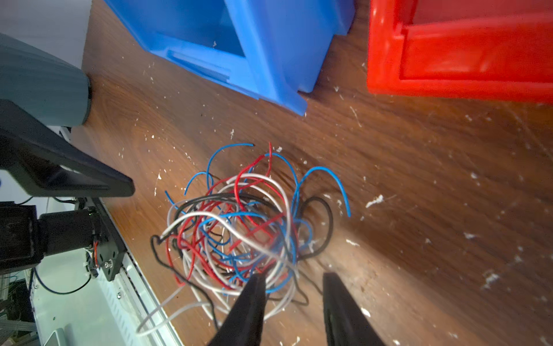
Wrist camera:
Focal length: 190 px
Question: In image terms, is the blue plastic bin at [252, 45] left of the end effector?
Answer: yes

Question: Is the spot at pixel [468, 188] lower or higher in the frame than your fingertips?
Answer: higher

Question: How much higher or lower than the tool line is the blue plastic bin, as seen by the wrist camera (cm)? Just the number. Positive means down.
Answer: -9.7

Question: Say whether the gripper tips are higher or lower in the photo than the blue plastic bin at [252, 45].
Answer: lower

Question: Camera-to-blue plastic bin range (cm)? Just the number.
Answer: 8.6

